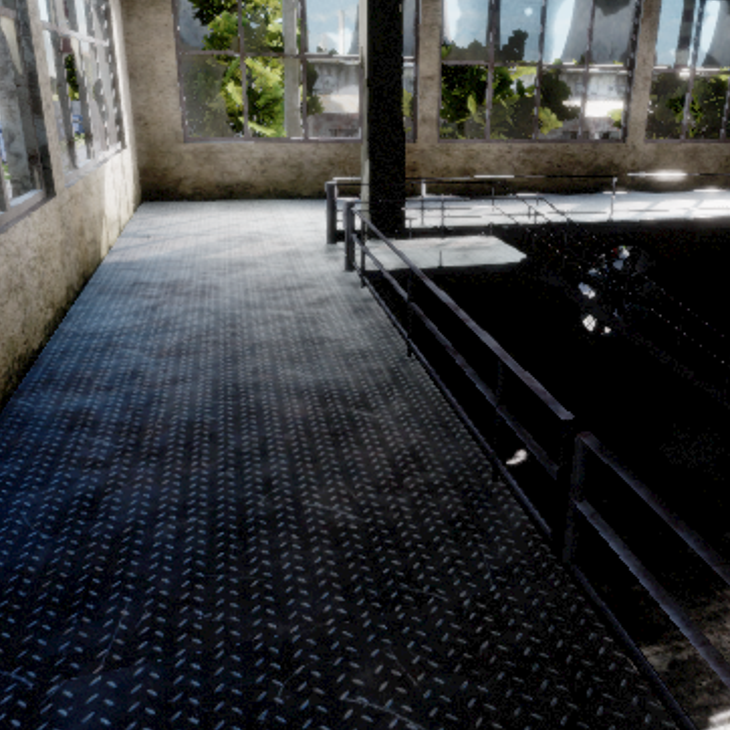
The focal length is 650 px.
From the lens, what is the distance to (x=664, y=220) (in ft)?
30.6

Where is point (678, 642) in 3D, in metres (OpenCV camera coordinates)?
(3.57, 3.09, 7.34)

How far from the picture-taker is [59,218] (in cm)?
534

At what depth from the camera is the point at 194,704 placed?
216 cm

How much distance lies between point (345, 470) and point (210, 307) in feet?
9.13

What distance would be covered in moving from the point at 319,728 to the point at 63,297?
14.2 ft

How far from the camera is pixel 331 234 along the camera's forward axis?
766cm

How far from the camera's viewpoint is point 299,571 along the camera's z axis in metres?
2.67

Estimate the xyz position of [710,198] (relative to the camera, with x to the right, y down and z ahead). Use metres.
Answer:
(6.40, -3.08, 11.08)

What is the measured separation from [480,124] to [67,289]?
2358 cm

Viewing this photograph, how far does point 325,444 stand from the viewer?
3.52 metres

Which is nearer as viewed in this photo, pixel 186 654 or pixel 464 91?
pixel 186 654

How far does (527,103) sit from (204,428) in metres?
24.6

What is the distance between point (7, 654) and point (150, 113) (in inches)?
352

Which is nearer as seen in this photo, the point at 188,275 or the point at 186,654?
the point at 186,654

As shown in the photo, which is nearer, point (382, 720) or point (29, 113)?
point (382, 720)

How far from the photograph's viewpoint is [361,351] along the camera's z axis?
467cm

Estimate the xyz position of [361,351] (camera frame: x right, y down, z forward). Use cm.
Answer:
(0, -12, 467)

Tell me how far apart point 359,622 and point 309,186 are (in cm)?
907

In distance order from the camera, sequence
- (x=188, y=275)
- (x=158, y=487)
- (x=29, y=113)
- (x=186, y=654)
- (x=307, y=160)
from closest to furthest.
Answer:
1. (x=186, y=654)
2. (x=158, y=487)
3. (x=29, y=113)
4. (x=188, y=275)
5. (x=307, y=160)

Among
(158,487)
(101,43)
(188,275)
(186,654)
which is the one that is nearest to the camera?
(186,654)

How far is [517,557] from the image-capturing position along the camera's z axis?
2.68m

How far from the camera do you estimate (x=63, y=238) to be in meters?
5.44
